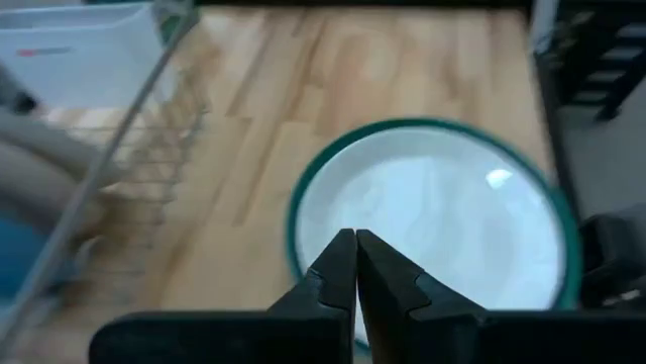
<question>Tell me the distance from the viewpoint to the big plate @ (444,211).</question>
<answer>Roughly 314 mm from the viewpoint.</answer>
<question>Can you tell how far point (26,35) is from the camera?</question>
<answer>Somewhere near 327 mm.</answer>
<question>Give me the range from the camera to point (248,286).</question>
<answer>Its depth is about 310 mm.</answer>
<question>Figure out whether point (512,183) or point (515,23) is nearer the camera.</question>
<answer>Point (512,183) is closest.</answer>
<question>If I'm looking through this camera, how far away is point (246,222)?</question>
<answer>Looks like 349 mm.</answer>
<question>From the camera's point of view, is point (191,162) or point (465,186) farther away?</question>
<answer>Point (191,162) is the farther one.</answer>
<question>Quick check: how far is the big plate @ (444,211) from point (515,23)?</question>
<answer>Estimated: 369 mm.</answer>
